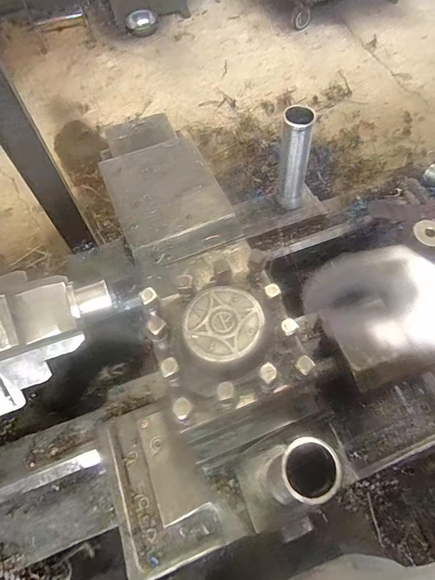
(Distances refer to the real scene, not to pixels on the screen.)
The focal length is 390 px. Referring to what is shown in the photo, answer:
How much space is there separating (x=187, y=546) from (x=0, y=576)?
294mm

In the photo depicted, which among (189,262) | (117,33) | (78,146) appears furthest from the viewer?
(117,33)

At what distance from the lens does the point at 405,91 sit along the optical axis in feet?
6.798

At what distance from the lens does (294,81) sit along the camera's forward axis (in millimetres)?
2144

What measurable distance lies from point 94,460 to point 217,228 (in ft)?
1.292

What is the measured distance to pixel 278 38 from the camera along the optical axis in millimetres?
2324

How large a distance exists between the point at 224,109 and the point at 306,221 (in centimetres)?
158.1

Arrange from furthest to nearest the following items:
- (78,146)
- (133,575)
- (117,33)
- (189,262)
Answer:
(117,33) > (78,146) > (189,262) > (133,575)

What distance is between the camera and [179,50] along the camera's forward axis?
7.695 ft

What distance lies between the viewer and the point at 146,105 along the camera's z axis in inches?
83.62

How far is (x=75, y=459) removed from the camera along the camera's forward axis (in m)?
0.577

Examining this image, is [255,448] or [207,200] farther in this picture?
[207,200]

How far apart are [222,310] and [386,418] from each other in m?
0.318

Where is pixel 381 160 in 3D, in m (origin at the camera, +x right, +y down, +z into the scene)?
(0.789, -0.624, 1.826)

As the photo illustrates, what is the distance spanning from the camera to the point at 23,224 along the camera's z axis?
180.5 cm

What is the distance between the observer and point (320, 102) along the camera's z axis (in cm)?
208.4

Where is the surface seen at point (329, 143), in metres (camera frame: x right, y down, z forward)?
(0.560, -0.734, 1.913)

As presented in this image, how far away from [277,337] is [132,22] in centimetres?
261.1

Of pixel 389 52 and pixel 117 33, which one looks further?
pixel 117 33

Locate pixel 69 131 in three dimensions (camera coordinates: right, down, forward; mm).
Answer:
(-759, -823, 2077)

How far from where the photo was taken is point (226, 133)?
200.0cm

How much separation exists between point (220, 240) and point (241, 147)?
4.717 feet

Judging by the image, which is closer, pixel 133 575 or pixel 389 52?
pixel 133 575
